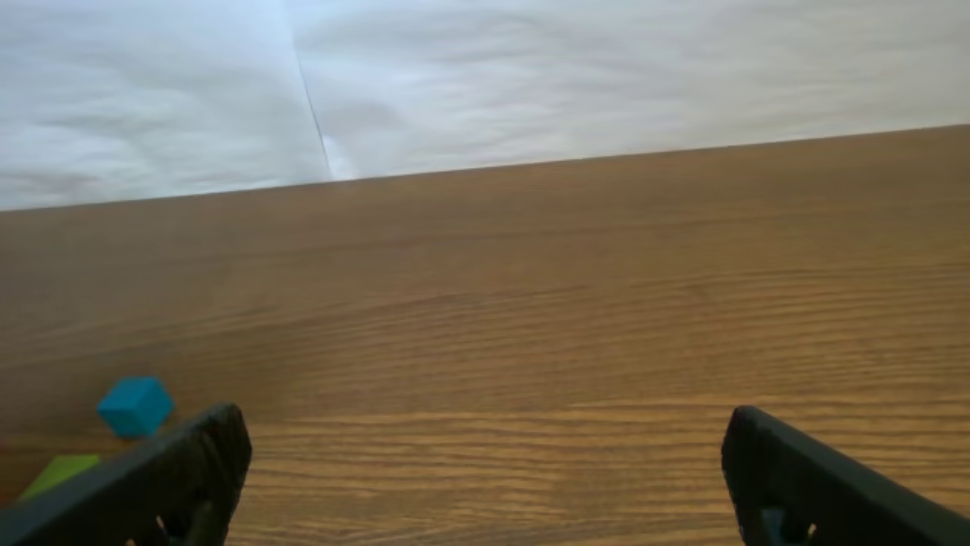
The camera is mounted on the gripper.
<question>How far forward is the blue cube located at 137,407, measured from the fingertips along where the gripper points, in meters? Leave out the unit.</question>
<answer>0.16</answer>
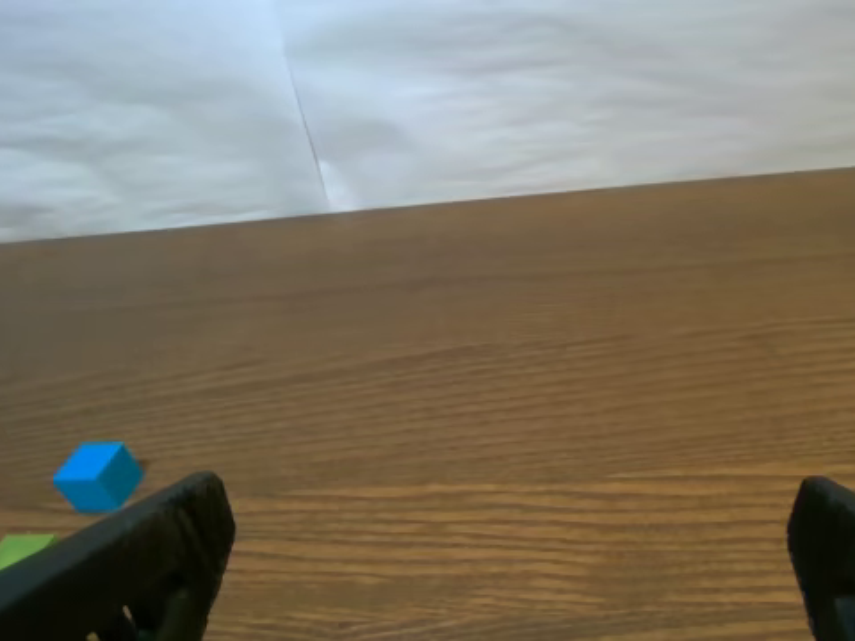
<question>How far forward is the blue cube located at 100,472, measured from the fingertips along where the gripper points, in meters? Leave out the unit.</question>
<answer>0.16</answer>
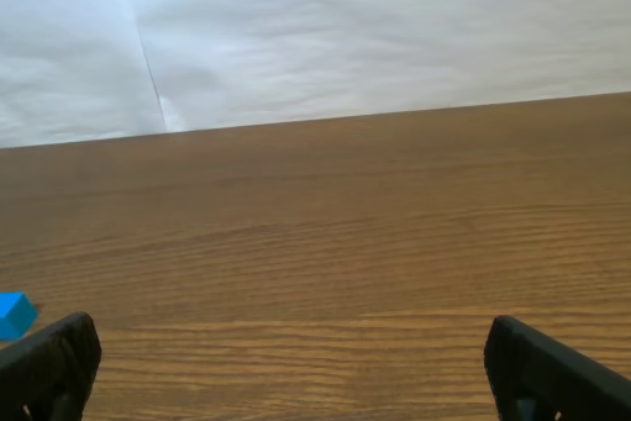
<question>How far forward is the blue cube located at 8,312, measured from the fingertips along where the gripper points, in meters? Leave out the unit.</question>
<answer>0.16</answer>
